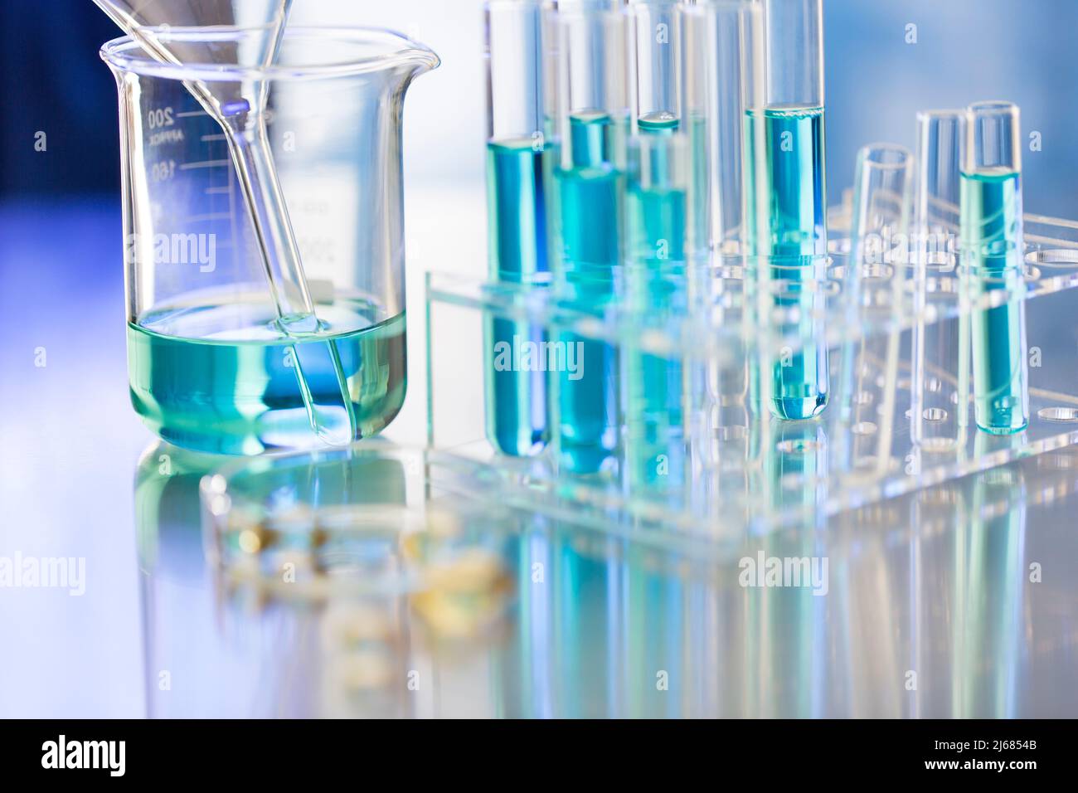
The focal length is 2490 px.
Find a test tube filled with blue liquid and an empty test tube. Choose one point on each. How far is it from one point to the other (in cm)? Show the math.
Test tube filled with blue liquid: pixel (591, 226), depth ≈ 57.2 cm
Empty test tube: pixel (939, 288), depth ≈ 58.5 cm
Offset across the image ≈ 8.3 cm
Depth offset = 58.5 - 57.2 = 1.3 cm
Straight-line distance = sqrt(offset across the image^2 + depth offset^2) = sqrt(8.3^2 + 1.3^2) = 8.4 cm
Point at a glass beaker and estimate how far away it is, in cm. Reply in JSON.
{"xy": [221, 257], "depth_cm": 61.7}
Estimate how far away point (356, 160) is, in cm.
60.7
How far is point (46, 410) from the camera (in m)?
0.67
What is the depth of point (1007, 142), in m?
0.60
